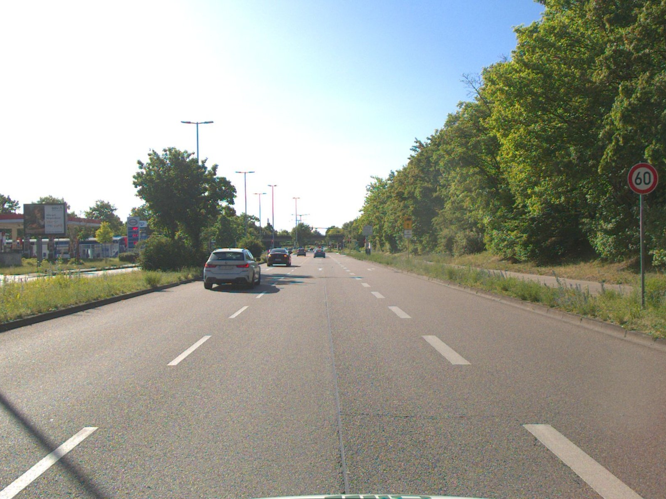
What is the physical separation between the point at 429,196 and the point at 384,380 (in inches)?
2268

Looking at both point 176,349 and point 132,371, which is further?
point 176,349

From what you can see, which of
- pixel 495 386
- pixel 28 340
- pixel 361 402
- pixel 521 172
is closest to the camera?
pixel 361 402

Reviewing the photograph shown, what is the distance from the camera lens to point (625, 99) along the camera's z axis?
16965 millimetres

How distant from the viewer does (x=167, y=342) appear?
36.6 ft

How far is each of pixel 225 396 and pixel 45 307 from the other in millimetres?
9122

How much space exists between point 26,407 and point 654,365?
7520 mm

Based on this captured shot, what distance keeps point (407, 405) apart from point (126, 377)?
349 centimetres

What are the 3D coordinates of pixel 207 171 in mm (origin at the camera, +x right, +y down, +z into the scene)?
(-7116, -4195, 38189)

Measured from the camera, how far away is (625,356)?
31.2 feet

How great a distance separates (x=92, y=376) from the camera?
8.02 meters

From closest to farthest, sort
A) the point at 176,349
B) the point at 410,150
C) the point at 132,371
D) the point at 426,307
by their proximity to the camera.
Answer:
the point at 132,371 < the point at 176,349 < the point at 426,307 < the point at 410,150

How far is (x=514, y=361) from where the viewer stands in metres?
9.10

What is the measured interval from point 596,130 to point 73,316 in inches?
615

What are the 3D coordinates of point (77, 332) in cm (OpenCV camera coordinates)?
(-466, 143, 1232)

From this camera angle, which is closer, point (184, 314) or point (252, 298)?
point (184, 314)

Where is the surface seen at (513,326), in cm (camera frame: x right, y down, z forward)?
(356, 145, 1326)

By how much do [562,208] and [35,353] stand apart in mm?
26355

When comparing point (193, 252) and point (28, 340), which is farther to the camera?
point (193, 252)

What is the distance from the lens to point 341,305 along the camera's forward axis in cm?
1850

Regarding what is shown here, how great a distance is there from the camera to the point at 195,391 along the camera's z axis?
23.9ft

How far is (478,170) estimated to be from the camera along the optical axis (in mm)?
38343

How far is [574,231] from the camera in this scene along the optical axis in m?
30.6
